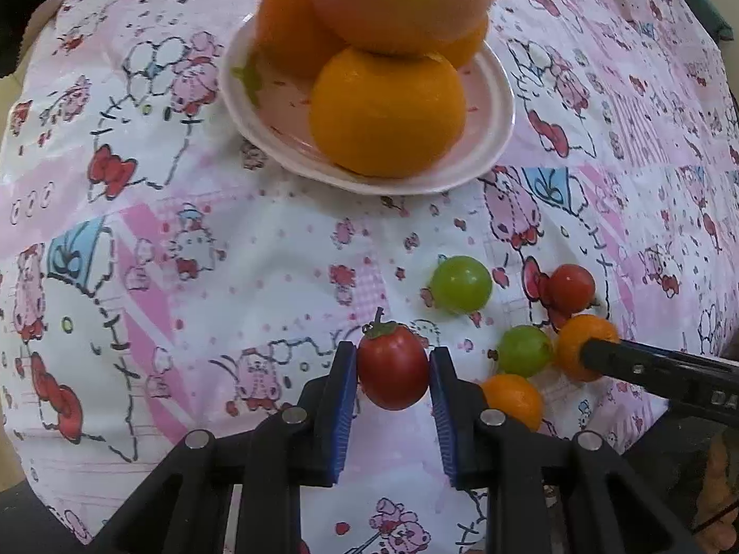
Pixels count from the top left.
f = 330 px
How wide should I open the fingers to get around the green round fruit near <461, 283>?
3.3 centimetres.
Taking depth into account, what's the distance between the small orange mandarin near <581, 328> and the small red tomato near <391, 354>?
12.7 centimetres.
